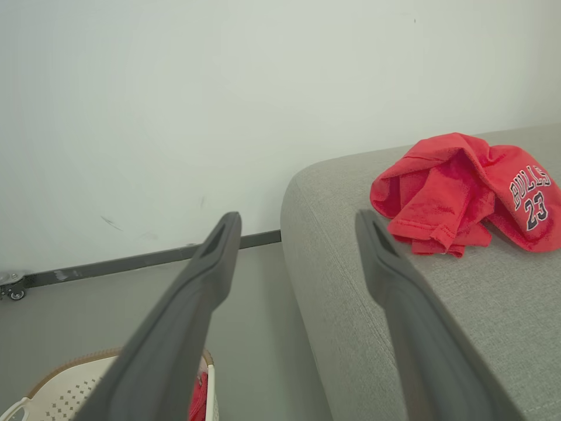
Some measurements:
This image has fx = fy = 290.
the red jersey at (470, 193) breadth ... 114 millimetres.
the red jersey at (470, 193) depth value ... 284 millimetres.
